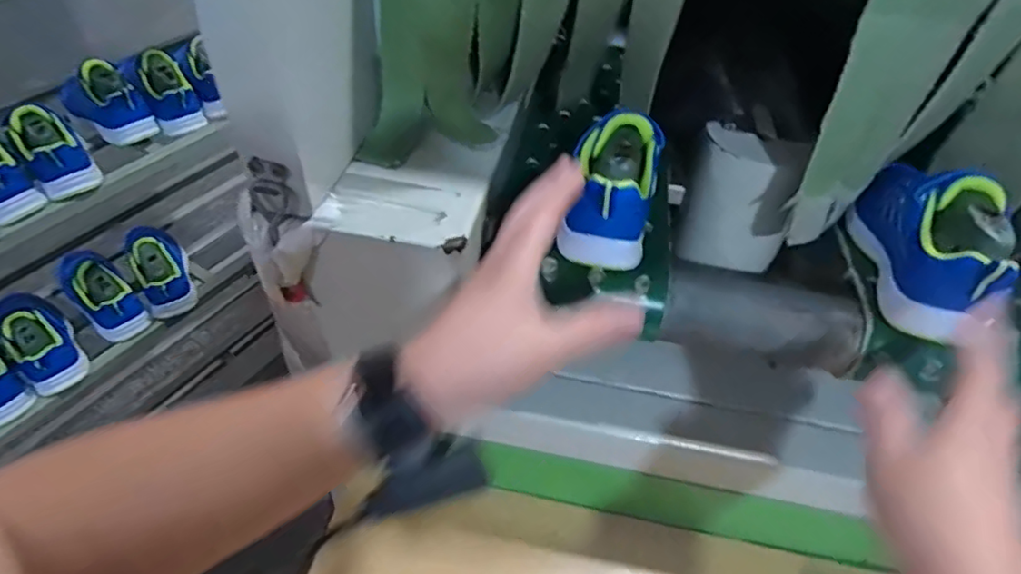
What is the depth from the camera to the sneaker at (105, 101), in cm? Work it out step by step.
Edge pixels: (80, 63), (154, 136)
True size across the line of sight ≈ 13.8 cm
Apparent size = sqrt((154 - 80)^2 + (136 - 63)^2) = 104 px
Focal length ≈ 590 px
Distance = focal length * true size / apparent size = 590 * 13.8 / 104 = 78.3 cm
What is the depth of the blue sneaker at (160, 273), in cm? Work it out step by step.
Edge pixels: (142, 226), (180, 315)
True size across the line of sight ≈ 14.7 cm
Apparent size = sqrt((180 - 142)^2 + (315 - 226)^2) = 97 px
Distance = focal length * true size / apparent size = 590 * 14.7 / 97 = 89.4 cm
